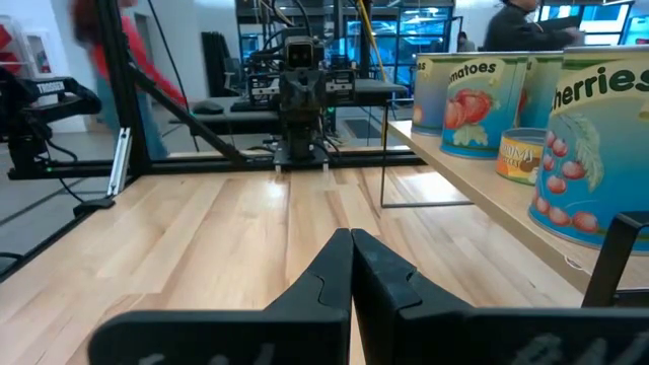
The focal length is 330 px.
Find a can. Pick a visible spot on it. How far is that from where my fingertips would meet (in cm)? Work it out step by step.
Where the fingertips would meet: at (355, 241), depth ≈ 10.9 cm
Can: at (593, 176), depth ≈ 16.3 cm
Ahead = object depth - fingertip depth = 16.3 - 10.9 = 5.4 cm
Right of the fingertips ≈ 12.4 cm
Down from the fingertips ≈ -2.3 cm
Distance = √(ahead² + right² + down²) = √(5.4² + 12.4² + (-2.3)²) = 13.7 cm
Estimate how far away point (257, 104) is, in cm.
56.3
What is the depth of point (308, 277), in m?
0.07
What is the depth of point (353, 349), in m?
0.29
